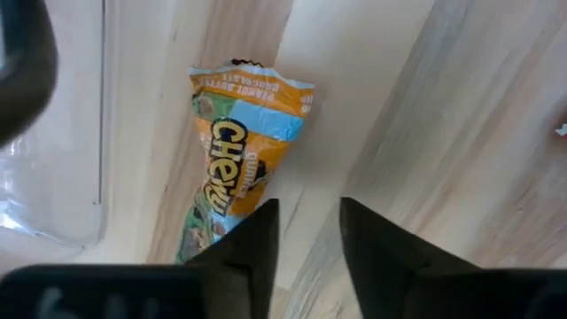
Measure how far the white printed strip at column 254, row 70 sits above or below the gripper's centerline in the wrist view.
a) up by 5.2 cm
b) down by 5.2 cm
a) up by 5.2 cm
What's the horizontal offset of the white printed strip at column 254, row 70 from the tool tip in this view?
left by 1.9 cm
